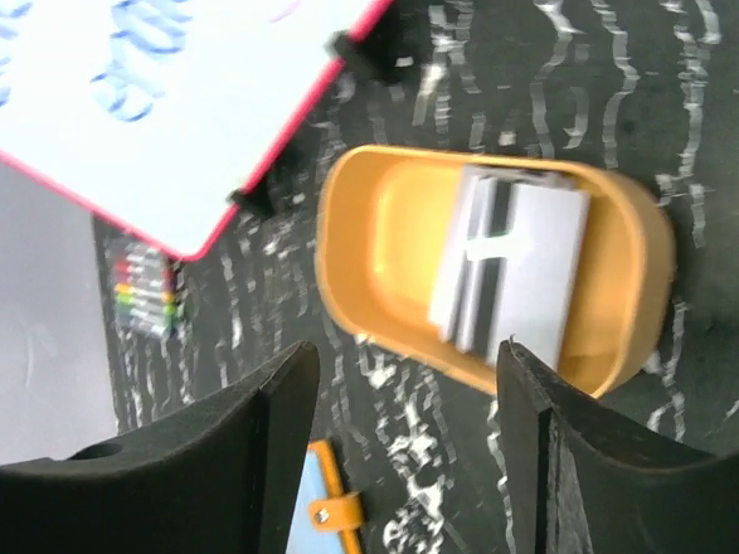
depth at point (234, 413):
9.4 cm
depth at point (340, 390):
39.5 cm
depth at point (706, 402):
20.6 cm
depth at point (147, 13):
34.0 cm
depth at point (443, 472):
32.3 cm
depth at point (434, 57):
30.6 cm
